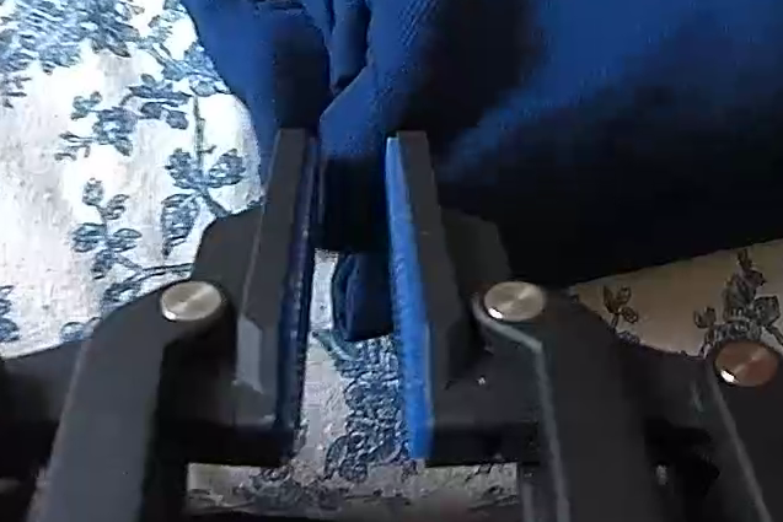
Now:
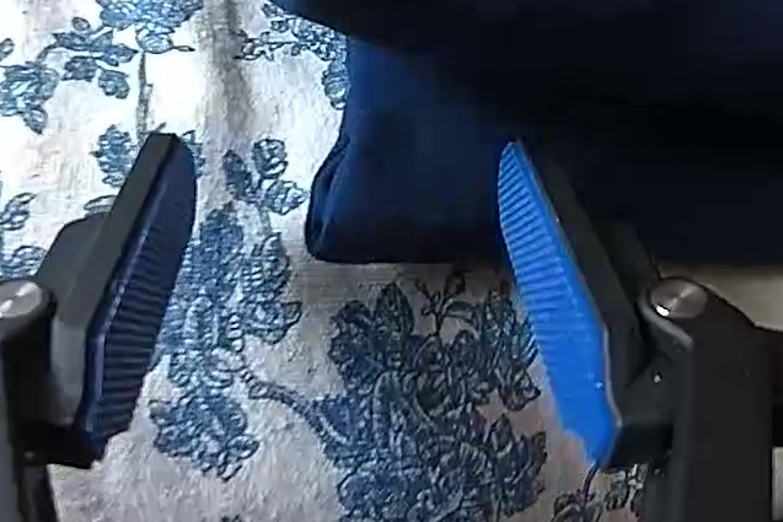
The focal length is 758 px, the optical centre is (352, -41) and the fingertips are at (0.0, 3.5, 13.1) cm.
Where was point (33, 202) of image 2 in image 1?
[126, 200]
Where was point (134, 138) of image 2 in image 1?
[194, 155]
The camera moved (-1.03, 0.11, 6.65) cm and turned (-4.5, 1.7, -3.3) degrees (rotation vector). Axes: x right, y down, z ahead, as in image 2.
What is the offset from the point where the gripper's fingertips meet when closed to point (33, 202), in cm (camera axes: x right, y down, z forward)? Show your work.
Match in image 1: (126, 200)
Lens distortion: noticeable, but triangulation still works here
With the camera's turn undone = (126, 200) rotated by (4.5, -1.7, 3.3) degrees = (95, 124)
Parallax in y = 124 - 202 = -78 px
Pixels from centre = 124 - (-41) = 165 px
Depth = (focal length * move down - pixels from centre * move ahead) / parallax = (758 * 0.11 - 165 * 6.65) / (-78) = (83.38 - 1097.25) / (-78) = -1013.87 / (-78) = 13.0 cm
Right of the camera: about -6.1 cm
Down from the camera: about 4.7 cm
Offset = (right, down, depth) - fingertips = (-6.1, 4.7, 13.0) - (0.0, 3.5, 13.1) = (-6.1, 1.2, -0.1) cm
Would closing now pinch that exact spot? no
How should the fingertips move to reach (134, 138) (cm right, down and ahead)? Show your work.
Match in image 1: (194, 155)
Lens distortion: small
With the camera's turn undone = (194, 155) rotated by (4.5, -1.7, 3.3) degrees = (164, 84)
Parallax in y = 84 - 138 = -54 px
Pixels from centre = 84 - (-41) = 125 px
Depth = (focal length * move down - pixels from centre * move ahead) / parallax = (758 * 0.11 - 125 * 6.65) / (-54) = (83.38 - 831.25) / (-54) = -747.87 / (-54) = 13.8 cm
Right of the camera: about -4.2 cm
Down from the camera: about 3.4 cm
Offset = (right, down, depth) - fingertips = (-4.2, 3.4, 13.8) - (0.0, 3.5, 13.1) = (-4.2, -0.1, 0.7) cm
Would closing now pinch that exact spot? maybe
